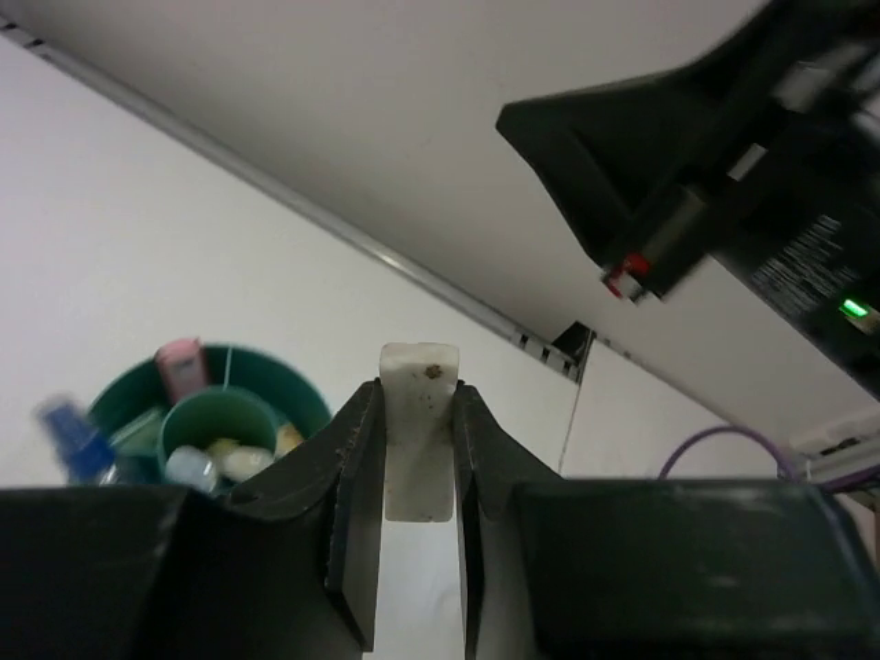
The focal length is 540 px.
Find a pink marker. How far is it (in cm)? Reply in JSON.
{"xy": [182, 363], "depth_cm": 31.5}
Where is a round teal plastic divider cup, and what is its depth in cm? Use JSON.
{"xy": [215, 413], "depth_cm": 32.0}
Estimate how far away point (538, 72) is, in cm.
43.4
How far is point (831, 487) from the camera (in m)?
0.567
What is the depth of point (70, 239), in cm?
44.0
